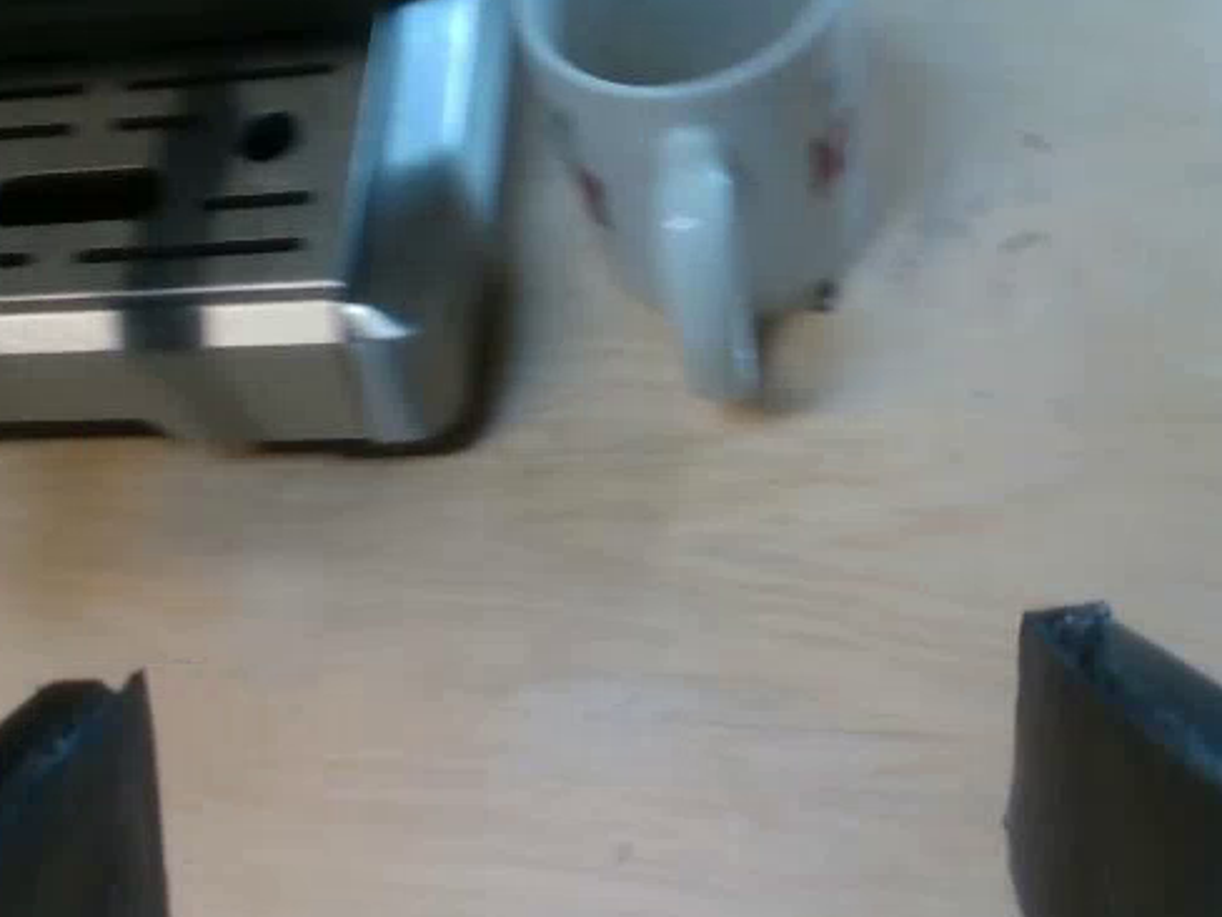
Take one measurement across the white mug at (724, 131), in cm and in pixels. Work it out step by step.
Physical size ≈ 8.0 cm
Opposite edges: (557, 147), (862, 118)
Size in pixels = √((862 - 557)² + (147 - 118)²) = 306 px
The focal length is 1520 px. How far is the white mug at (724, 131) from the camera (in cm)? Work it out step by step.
Depth = focal length · physical size / size in pixels = 1520 · 8.0 / 306 = 39.7 cm
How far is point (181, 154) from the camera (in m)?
0.43
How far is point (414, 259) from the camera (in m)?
0.40
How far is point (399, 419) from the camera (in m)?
0.41
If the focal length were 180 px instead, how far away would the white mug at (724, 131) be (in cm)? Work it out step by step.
Depth = focal length · physical size / size in pixels = 180 · 8.0 / 306 = 4.7 cm
